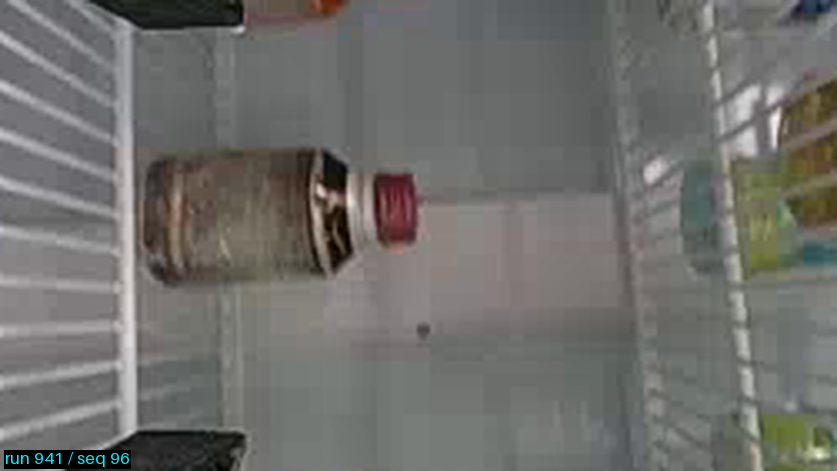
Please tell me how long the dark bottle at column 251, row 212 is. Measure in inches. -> Somewhere around 4.9 in.
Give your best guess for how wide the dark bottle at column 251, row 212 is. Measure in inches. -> Probably around 2.4 in.
